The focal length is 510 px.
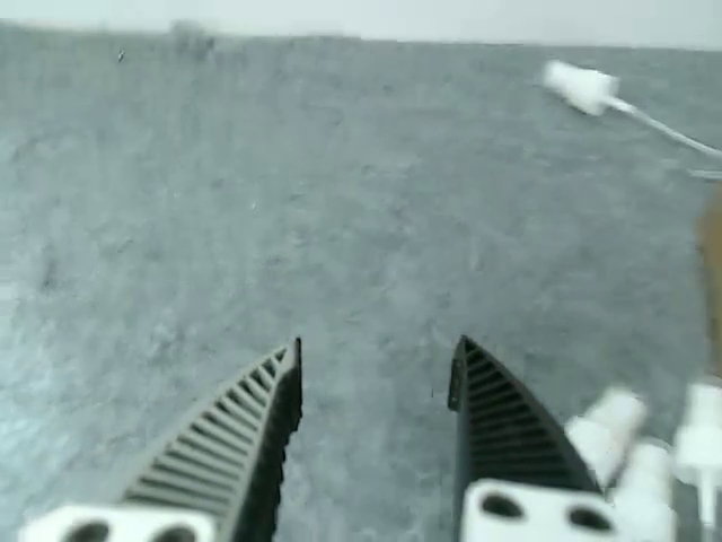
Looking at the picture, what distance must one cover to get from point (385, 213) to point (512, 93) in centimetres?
11.2

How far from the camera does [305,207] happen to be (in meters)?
0.272

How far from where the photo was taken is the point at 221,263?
0.258m

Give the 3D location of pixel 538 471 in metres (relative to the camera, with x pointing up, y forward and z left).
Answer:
(-0.032, 0.085, -0.030)

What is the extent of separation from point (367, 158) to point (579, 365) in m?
0.152

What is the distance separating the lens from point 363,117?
0.302 m

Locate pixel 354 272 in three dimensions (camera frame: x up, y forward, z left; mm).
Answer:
(3, 250, 3)

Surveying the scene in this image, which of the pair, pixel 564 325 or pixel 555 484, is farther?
pixel 564 325

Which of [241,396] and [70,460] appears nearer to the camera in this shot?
[241,396]

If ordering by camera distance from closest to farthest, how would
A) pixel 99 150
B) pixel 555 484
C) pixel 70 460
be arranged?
pixel 555 484 → pixel 70 460 → pixel 99 150

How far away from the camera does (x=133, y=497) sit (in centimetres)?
7.9

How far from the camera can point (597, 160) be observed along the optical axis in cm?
26.5

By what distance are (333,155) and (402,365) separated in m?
0.131

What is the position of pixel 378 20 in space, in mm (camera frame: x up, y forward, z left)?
(175, 348, -13)

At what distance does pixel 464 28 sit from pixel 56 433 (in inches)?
13.22

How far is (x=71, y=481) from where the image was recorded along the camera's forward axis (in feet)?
0.701

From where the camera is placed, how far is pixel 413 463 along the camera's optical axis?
206 millimetres

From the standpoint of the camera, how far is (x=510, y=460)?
88mm

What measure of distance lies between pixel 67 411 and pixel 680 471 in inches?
9.91

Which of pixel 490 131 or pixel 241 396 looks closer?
pixel 241 396

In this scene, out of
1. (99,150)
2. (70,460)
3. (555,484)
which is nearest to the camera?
(555,484)

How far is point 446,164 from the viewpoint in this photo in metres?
0.274

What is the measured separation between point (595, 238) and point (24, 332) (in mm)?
280
